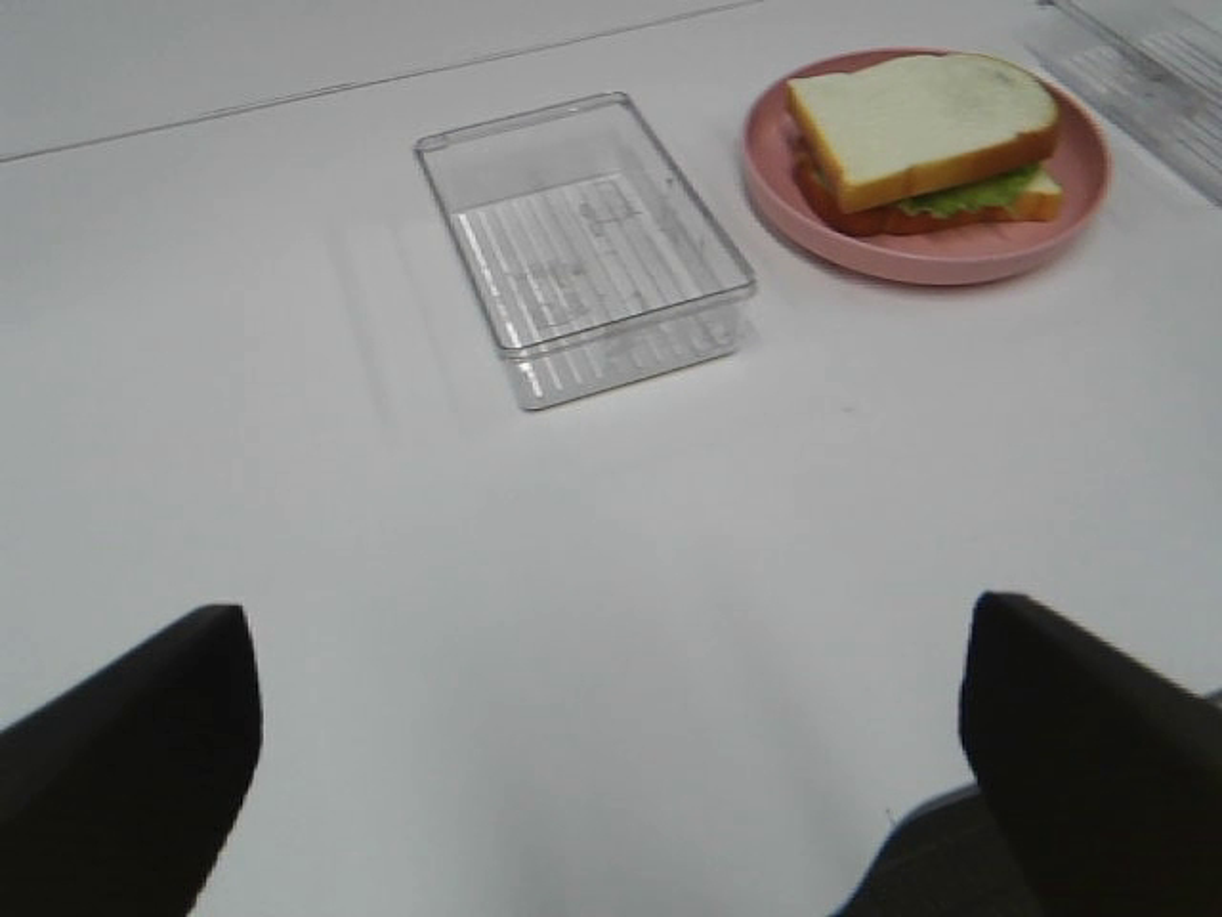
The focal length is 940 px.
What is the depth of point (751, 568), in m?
0.408
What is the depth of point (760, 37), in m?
0.699
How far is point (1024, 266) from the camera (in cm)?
50.5
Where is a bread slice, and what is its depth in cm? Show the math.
Location: (909, 125)
Endpoints: (811, 149), (1044, 88)
Apparent size = √((1044 - 811)² + (149 - 88)²) = 241 px
Real size ≈ 13.9 cm
Depth = focal length · real size / apparent size = 940 · 13.9 / 241 = 54.2 cm
